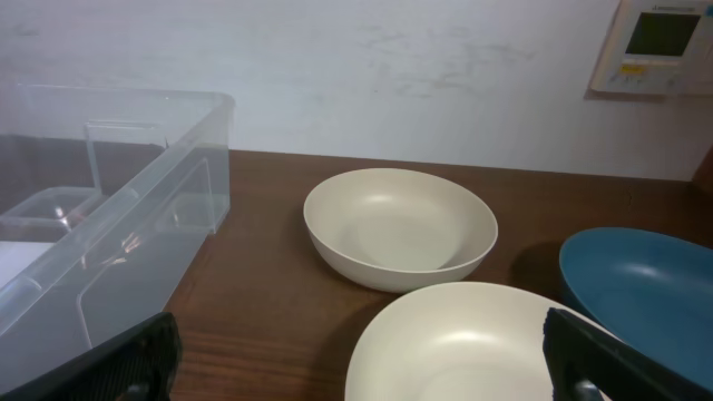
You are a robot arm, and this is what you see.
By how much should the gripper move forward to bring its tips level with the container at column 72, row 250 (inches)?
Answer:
3.5 inches
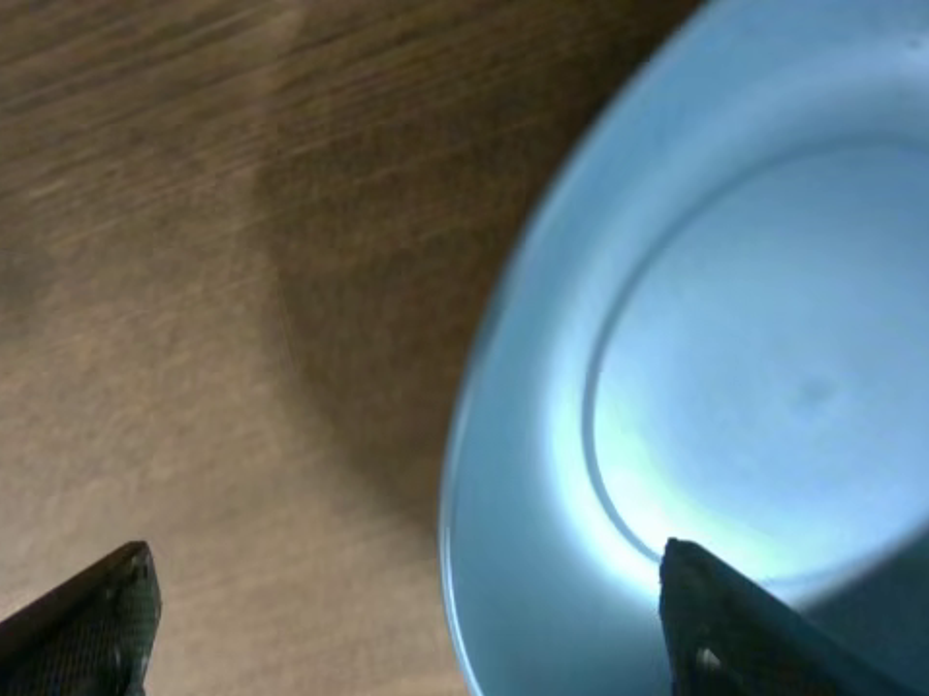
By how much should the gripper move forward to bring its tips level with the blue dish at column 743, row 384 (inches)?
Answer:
2.4 inches
